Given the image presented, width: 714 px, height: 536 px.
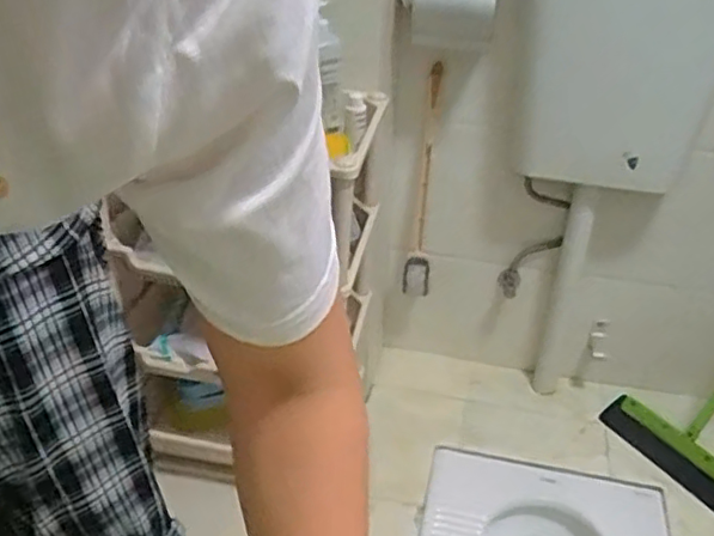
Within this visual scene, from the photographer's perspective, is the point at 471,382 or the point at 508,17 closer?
the point at 508,17

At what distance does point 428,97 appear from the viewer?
4.151 feet

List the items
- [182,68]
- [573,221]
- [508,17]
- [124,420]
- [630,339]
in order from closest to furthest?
[182,68], [124,420], [508,17], [573,221], [630,339]

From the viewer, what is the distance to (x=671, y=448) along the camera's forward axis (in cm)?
136.2

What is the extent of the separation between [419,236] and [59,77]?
1.241 meters

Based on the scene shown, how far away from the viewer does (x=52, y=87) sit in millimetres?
209

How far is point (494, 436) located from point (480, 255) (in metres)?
0.375

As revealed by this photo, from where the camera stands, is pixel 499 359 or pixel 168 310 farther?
pixel 499 359

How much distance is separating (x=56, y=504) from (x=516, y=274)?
3.336 feet

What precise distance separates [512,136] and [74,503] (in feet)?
3.077

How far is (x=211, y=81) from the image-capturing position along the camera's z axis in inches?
8.67

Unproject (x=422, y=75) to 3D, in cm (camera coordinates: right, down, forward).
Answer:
(11.8, -34.2, 124.4)

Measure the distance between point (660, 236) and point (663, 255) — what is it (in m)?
0.044

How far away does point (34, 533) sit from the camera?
2.107 ft

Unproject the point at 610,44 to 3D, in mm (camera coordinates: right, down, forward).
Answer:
(428, -376, 1166)

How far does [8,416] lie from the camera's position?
588 millimetres

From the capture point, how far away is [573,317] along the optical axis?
1482mm

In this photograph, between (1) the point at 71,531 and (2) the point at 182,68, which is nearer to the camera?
(2) the point at 182,68

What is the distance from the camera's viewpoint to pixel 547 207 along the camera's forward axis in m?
1.323

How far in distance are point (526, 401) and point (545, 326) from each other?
16.7 centimetres

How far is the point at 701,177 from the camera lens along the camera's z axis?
1218 mm

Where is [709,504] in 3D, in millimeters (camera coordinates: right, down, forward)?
(655, 439, 1277)

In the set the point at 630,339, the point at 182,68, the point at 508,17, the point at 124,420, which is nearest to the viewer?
the point at 182,68
